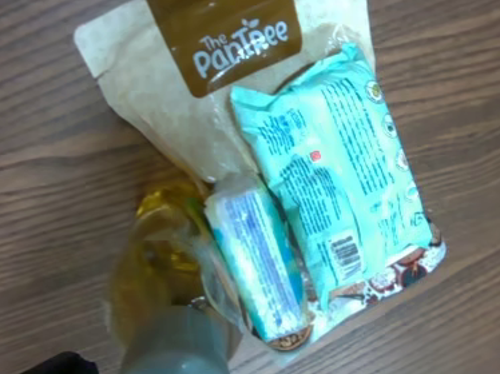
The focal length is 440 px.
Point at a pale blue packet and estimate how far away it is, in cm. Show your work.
Position in the image: (318, 130)
Opposite edges: (297, 79), (383, 266)
Span in the image = √((383 - 297)² + (266 - 79)²) = 206 px
Physical span ≈ 11.2 cm
Depth = focal length × physical span / span in the image = 440 × 11.2 / 206 = 23.9 cm
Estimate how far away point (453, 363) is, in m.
0.354
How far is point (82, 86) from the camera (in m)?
0.237
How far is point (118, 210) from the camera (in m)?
0.259
